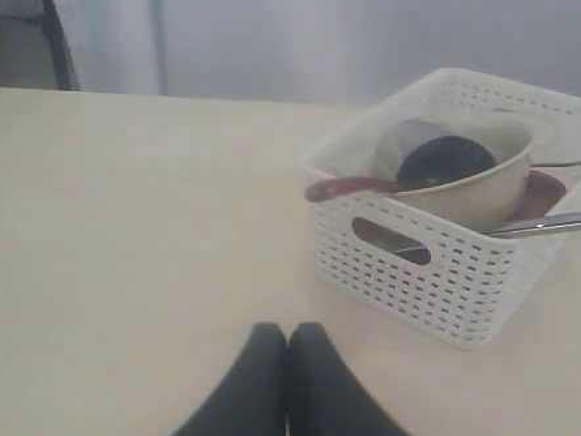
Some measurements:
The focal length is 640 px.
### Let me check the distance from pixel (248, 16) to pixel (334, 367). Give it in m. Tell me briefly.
0.848m

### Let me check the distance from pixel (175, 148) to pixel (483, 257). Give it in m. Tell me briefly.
0.350m

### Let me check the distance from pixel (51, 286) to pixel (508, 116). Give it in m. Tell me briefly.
0.342m

